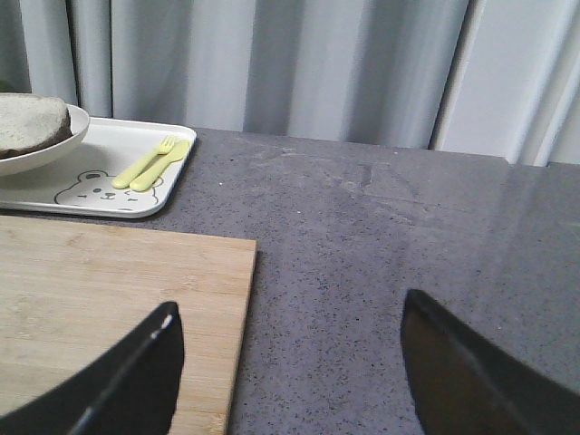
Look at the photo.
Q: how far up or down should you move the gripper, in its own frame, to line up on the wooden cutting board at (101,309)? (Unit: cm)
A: Move 13.1 centimeters down.
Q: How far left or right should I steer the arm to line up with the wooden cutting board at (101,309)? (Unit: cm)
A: Roughly 15.3 centimeters to the left.
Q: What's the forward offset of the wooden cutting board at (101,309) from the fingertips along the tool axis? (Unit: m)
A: Around 0.207 meters forward.
